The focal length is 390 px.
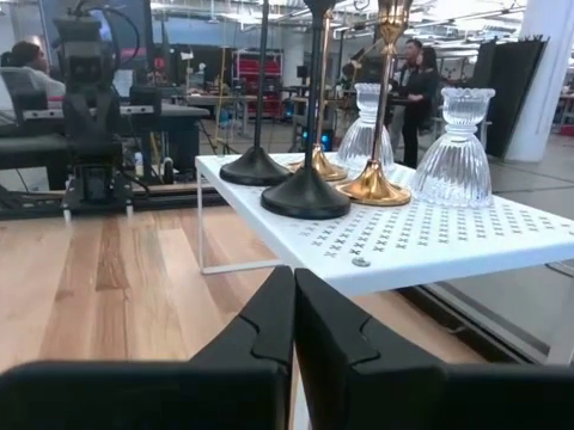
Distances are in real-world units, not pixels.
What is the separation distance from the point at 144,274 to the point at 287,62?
15.960 ft

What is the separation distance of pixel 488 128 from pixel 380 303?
5.812 meters

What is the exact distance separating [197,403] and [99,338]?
0.383 meters

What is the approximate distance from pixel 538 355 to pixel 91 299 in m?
0.447

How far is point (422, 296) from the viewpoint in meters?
0.475

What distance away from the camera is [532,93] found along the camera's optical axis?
530.0cm

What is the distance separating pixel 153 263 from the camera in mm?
517

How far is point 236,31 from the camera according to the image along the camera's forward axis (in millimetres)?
4213

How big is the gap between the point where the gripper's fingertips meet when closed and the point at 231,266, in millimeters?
420

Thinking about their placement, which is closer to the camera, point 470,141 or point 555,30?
point 470,141

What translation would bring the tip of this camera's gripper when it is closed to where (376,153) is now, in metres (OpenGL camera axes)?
(0.070, 0.070, -0.217)

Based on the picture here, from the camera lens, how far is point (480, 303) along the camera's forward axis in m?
0.447

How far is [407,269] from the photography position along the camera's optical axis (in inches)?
8.19

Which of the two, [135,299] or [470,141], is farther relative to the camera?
[135,299]

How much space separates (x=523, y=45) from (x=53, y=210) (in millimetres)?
5992

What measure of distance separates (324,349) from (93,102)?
56.9cm

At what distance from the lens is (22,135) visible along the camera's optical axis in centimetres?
101.4

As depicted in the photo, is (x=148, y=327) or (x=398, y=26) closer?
(x=398, y=26)

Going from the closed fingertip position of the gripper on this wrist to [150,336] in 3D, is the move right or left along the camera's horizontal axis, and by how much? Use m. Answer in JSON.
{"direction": "left", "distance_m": 0.136}

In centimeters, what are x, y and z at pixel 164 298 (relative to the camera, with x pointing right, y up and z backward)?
(-14.1, -9.5, -43.5)

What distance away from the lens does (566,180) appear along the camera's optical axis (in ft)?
14.015

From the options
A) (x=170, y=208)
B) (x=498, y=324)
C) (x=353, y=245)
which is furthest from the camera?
(x=170, y=208)

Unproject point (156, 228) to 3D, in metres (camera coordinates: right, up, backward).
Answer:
(-0.219, -0.023, -0.634)

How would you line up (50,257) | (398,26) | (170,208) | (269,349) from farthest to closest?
1. (170,208)
2. (50,257)
3. (398,26)
4. (269,349)

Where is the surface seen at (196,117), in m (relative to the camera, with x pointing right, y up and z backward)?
(-0.301, 0.323, -1.273)

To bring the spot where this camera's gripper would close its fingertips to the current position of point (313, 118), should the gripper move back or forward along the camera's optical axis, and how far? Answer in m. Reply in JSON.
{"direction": "forward", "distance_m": 0.170}

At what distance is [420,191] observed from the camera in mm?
335
